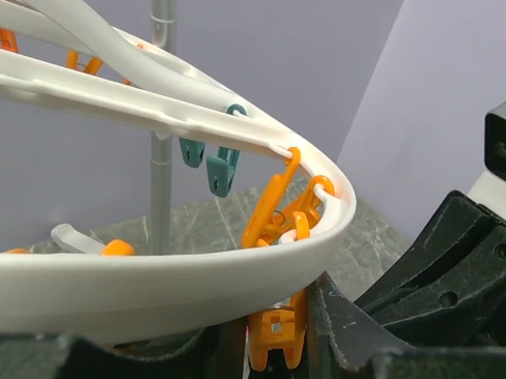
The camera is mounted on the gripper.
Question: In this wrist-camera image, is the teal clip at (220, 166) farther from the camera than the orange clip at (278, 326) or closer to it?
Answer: farther

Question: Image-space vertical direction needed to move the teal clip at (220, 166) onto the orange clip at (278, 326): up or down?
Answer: down

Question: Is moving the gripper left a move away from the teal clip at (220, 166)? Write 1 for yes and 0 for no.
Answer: 0

